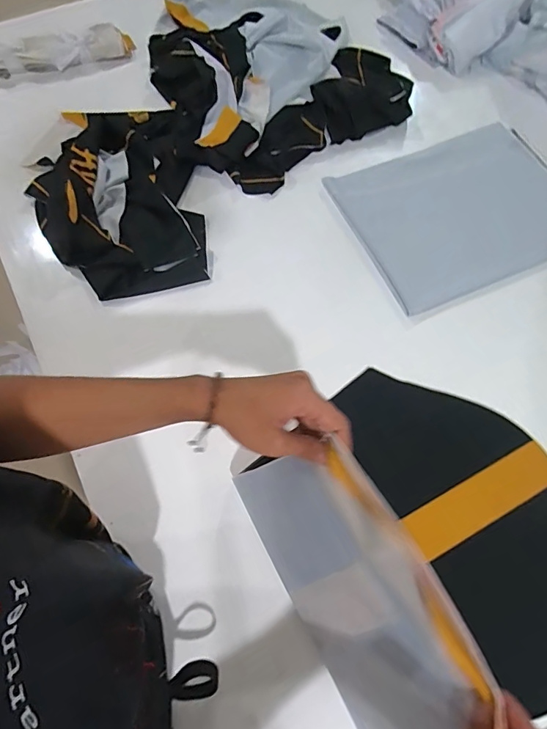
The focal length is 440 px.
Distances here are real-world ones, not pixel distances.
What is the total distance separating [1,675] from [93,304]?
1.734ft

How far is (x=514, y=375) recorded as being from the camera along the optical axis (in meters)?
0.66

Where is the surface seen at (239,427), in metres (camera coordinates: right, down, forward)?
(-0.028, 0.053, 0.368)

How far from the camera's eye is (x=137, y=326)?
0.66 metres

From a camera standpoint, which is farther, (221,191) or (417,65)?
(417,65)

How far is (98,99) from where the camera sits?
2.834 feet

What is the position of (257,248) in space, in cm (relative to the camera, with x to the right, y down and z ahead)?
(-2.6, -18.6, 70.4)

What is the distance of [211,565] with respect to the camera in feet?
1.75

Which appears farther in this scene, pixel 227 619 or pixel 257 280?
pixel 257 280

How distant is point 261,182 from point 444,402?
1.556ft

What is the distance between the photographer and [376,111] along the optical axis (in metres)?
0.82

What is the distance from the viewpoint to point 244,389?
1.229 ft

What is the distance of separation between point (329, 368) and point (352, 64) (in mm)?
587

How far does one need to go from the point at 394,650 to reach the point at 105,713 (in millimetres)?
240

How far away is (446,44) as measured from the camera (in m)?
0.85

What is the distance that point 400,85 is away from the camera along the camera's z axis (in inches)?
33.22

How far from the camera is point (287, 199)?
0.75 m

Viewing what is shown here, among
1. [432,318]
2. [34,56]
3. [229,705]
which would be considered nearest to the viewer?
[229,705]

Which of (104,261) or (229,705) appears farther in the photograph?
(104,261)

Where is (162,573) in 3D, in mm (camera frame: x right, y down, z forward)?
(-133, 251, 529)

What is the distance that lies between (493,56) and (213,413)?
90.7 cm

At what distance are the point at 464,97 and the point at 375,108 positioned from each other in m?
0.18

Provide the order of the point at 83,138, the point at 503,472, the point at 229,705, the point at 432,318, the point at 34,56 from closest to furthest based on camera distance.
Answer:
the point at 229,705 < the point at 503,472 < the point at 432,318 < the point at 83,138 < the point at 34,56
